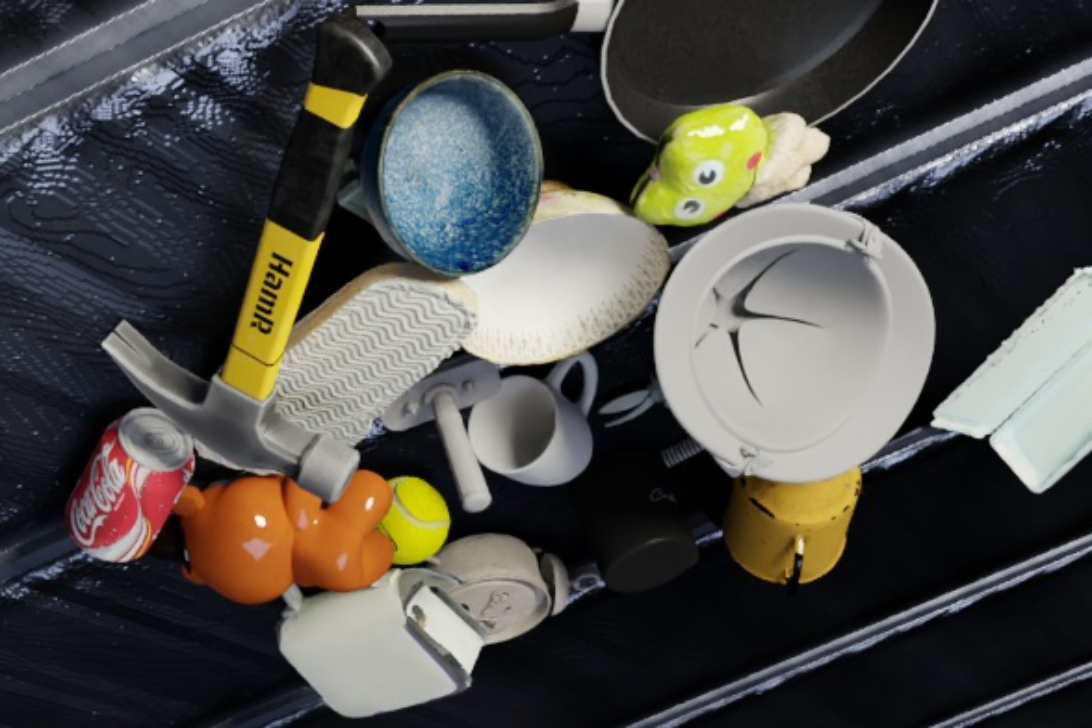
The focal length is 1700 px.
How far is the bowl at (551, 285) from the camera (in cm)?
107.1
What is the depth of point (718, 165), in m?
0.981
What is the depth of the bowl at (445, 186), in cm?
97.1
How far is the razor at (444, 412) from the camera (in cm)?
116.5
